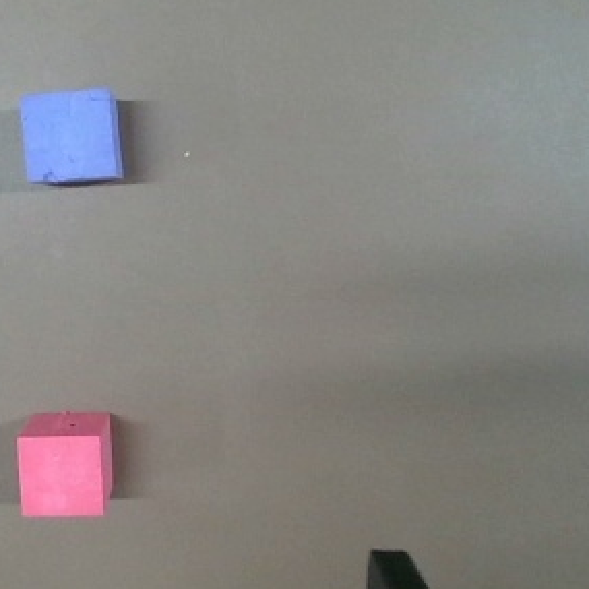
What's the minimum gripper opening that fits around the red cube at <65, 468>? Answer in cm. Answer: Probably around 6.7 cm.
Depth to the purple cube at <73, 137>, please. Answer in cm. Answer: Depth: 54.0 cm.
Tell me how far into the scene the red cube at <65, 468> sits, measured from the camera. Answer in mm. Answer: I'd estimate 568 mm.
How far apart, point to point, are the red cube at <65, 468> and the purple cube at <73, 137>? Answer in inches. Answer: About 9.1 in apart.
